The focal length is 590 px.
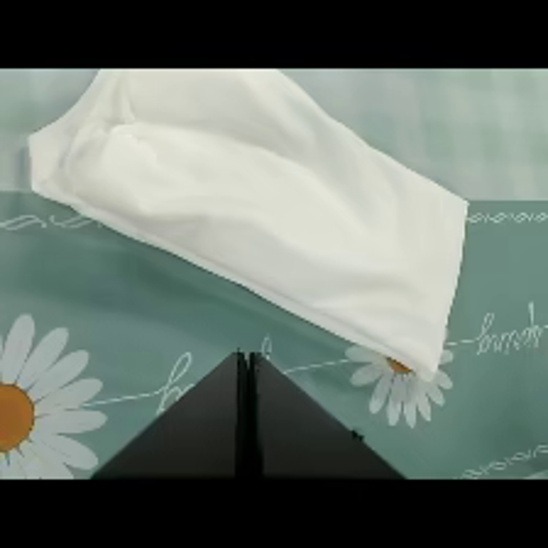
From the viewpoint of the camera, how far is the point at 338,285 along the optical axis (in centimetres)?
43.6

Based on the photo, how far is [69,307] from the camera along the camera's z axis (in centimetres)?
36.1

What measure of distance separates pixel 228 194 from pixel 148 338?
0.371 feet

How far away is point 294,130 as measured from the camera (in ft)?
1.504

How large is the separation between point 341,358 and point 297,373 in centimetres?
4.3

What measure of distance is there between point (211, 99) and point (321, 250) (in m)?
0.137

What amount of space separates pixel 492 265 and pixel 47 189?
0.408 meters

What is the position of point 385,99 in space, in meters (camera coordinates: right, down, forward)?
(0.117, -0.167, 0.530)

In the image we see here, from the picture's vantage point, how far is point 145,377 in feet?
1.235

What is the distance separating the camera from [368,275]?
447 mm

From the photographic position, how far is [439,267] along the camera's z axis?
0.489m

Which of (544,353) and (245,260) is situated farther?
(544,353)

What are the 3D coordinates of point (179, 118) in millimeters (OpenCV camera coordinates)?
(-53, -117, 415)

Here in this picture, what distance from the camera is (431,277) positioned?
48.3 cm

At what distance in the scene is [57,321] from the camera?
35.5cm

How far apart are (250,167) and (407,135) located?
18.5 cm

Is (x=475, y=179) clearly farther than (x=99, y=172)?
Yes

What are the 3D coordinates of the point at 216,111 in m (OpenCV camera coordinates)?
(-0.028, -0.126, 0.431)

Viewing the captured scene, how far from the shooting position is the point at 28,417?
1.106 feet

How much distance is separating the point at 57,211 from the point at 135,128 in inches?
3.08

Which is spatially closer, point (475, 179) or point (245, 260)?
point (245, 260)
